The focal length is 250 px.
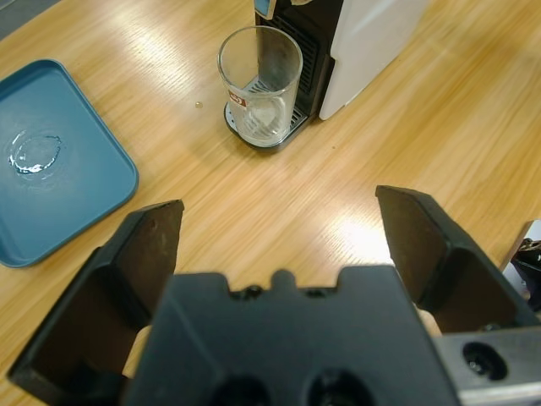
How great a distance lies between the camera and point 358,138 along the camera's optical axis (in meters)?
0.32

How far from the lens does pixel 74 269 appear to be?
264 millimetres

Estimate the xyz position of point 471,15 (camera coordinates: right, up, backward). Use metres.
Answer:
(0.315, 0.328, -0.389)

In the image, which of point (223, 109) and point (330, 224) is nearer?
point (330, 224)

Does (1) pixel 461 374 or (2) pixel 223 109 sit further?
(2) pixel 223 109

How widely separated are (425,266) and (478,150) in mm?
345

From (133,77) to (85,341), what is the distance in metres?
0.36

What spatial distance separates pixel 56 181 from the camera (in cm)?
28.5

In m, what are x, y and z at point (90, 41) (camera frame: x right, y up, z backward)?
(-0.254, 0.244, -0.335)

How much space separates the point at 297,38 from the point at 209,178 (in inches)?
6.58

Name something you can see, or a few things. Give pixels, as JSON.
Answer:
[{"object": "glass", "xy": [258, 84]}]

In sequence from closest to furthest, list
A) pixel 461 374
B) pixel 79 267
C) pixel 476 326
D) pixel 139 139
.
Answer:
pixel 461 374 < pixel 476 326 < pixel 79 267 < pixel 139 139

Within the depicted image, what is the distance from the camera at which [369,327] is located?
1.82 inches

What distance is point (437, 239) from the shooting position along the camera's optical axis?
0.08 metres

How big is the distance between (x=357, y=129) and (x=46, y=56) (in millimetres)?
430

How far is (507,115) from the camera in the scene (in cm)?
34.4

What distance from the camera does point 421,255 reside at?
0.09m

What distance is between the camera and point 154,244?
0.09 m
